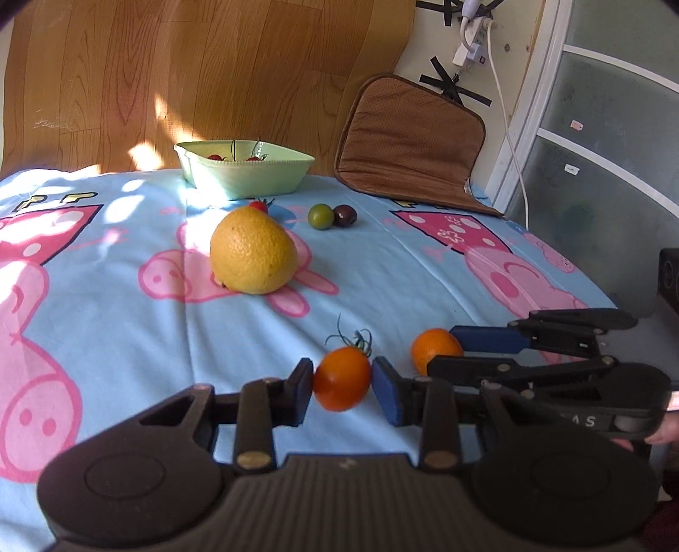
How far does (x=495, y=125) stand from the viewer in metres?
0.701

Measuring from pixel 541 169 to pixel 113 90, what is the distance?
96.4 cm

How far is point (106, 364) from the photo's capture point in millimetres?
144

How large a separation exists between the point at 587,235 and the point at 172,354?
82.6 centimetres

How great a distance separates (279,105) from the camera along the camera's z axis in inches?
19.31

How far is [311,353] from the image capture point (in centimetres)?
19.9

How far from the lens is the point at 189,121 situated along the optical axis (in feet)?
1.440

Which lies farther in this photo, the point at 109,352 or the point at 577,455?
the point at 109,352

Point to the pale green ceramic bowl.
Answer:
(248, 176)

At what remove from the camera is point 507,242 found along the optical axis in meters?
0.502

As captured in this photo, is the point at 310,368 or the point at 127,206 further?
the point at 127,206

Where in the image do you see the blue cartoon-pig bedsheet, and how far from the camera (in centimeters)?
(425, 272), 32.5 centimeters

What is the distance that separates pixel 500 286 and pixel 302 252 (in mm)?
234

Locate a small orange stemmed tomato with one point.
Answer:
[342, 378]

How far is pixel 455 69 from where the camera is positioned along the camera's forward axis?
55.4cm

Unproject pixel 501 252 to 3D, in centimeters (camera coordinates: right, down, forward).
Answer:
(24.0, -6.1, 44.9)

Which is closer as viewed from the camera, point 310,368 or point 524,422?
point 524,422

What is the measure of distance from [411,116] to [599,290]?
0.521 metres

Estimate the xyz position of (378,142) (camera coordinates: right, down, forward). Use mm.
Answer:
(63, -305, 596)

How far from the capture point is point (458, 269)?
0.355m
